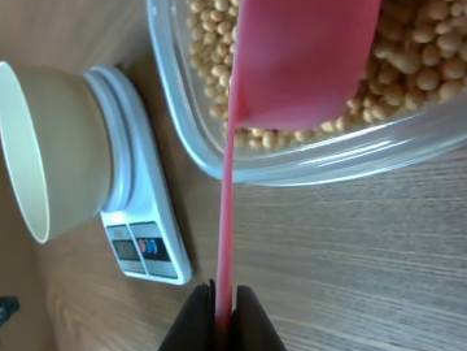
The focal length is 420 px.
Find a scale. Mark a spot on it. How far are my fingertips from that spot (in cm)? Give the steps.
Where the fingertips would meet: at (223, 306), depth ≈ 9.5 cm
Scale: at (138, 212), depth ≈ 39.0 cm
Forward = object depth - fingertip depth = 39.0 - 9.5 = 29.5 cm
Right of the fingertips ≈ -7.9 cm
Down from the fingertips ≈ 2.2 cm
Total distance = √(forward² + right² + down²) = √(29.5² + (-7.9)² + 2.2²) = 30.6 cm
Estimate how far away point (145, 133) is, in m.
0.37
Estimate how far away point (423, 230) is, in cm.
18.7
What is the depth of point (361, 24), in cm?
10.8
